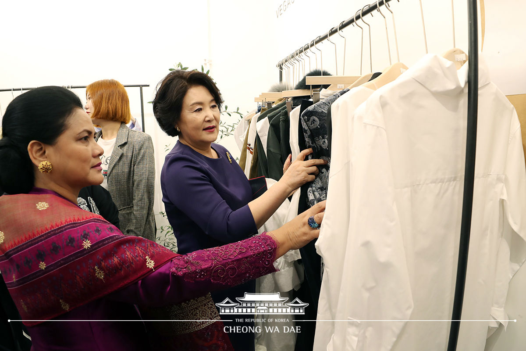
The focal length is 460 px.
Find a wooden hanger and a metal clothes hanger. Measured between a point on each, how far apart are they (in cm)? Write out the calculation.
Wooden hanger: pixel (330, 80), depth ≈ 161.1 cm
Metal clothes hanger: pixel (369, 37), depth ≈ 153.2 cm
Gap across the image ≈ 17.1 cm
Depth gap = 161.1 - 153.2 = 7.9 cm
Straight-line distance = sqrt(gap across the image^2 + depth gap^2) = sqrt(17.1^2 + 7.9^2) = 18.8 cm
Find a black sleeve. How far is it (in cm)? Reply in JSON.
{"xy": [101, 203], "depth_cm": 174.4}
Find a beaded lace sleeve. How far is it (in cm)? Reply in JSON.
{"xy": [203, 272], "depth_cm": 116.1}
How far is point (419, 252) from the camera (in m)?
1.178
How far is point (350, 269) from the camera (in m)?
1.115
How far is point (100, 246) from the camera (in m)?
1.105
